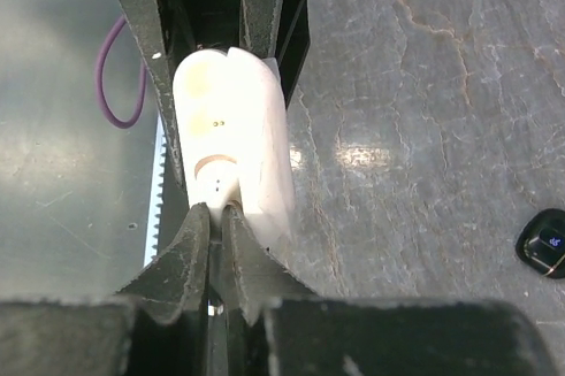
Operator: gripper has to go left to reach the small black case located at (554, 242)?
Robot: no
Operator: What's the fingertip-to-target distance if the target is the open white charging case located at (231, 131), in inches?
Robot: I estimate 1.1 inches.
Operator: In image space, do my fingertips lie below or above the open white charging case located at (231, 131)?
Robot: In the image, the fingertips are below the open white charging case located at (231, 131).
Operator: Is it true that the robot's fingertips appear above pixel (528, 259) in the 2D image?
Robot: Yes.
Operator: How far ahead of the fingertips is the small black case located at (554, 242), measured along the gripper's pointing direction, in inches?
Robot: I'd say 3.7 inches.
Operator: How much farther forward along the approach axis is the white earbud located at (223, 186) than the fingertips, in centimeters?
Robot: 0.6 centimeters more.
